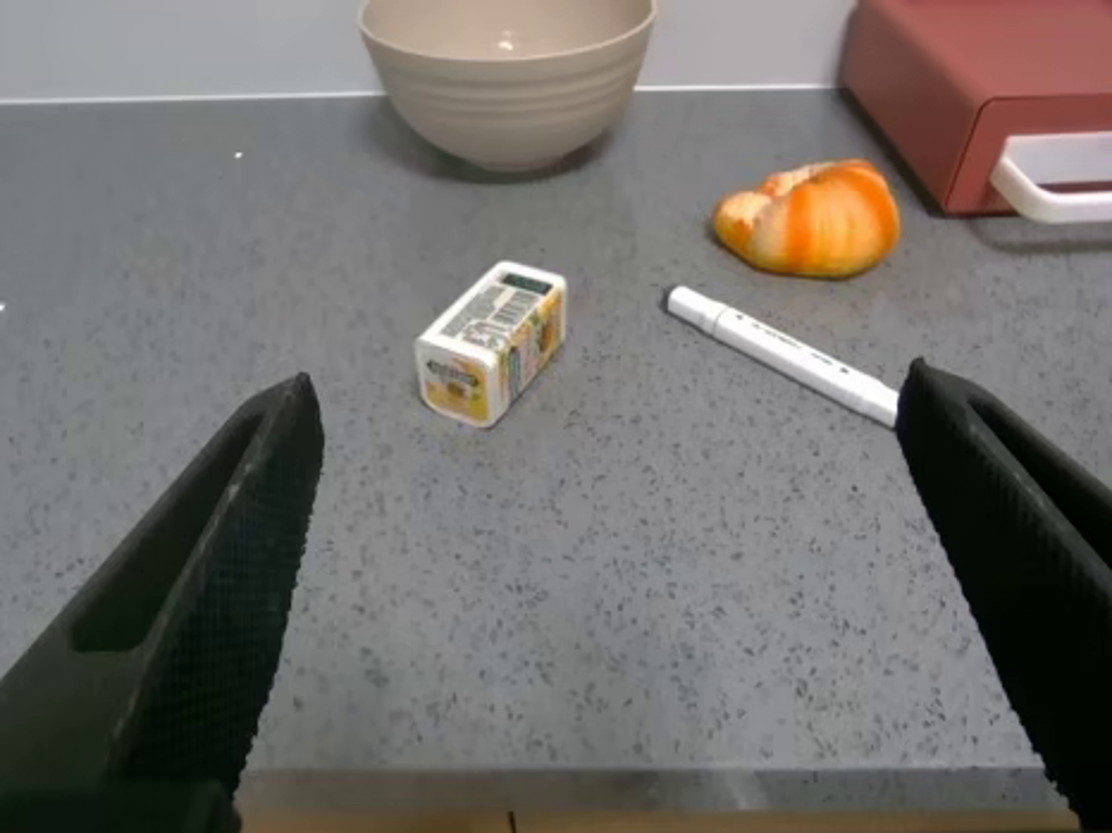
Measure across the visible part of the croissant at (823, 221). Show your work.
Actual size ≈ 9.2 cm
Endpoints: (728, 245), (892, 204)
Size in the image = √((892 - 728)² + (245 - 204)²) = 169 px
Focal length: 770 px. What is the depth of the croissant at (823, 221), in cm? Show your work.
Depth = focal length · actual size / size in the image = 770 · 9.2 / 169 = 41.9 cm
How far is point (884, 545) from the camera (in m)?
0.315
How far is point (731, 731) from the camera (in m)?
0.261
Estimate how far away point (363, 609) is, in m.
0.297
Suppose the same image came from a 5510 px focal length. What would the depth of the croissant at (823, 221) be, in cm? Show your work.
Depth = focal length · actual size / size in the image = 5510 · 9.2 / 169 = 300.0 cm
